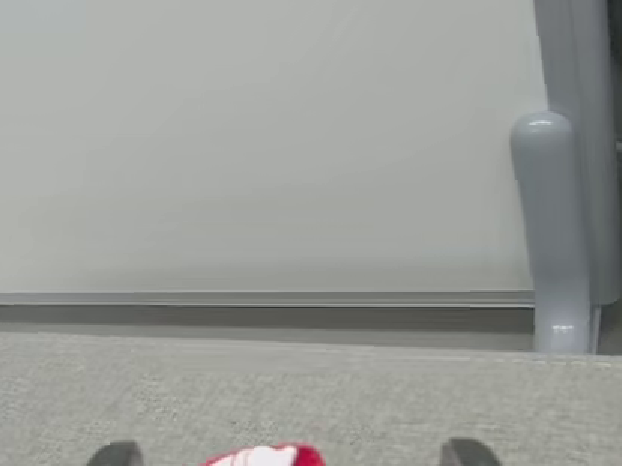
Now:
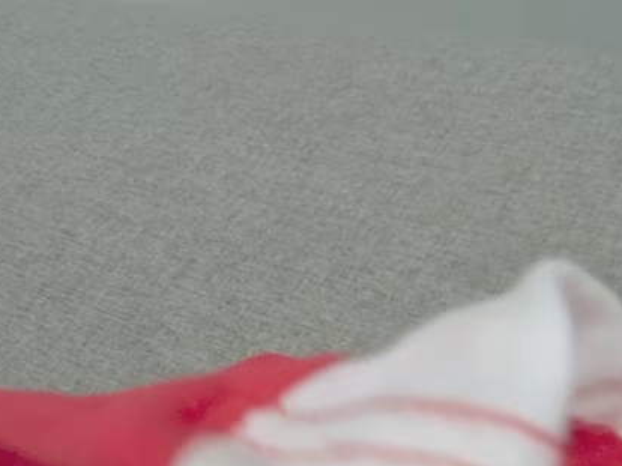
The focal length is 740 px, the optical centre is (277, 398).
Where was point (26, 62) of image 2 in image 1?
out of view
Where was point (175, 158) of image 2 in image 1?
out of view
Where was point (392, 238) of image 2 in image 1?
out of view
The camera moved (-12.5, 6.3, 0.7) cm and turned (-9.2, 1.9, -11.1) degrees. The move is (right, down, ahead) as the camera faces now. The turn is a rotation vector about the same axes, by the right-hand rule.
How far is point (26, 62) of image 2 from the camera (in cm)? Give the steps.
In image 1: out of view, so can't triangulate
Estimated depth ≈ 31.3 cm
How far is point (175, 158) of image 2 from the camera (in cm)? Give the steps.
In image 1: out of view, so can't triangulate
Estimated depth ≈ 24.3 cm
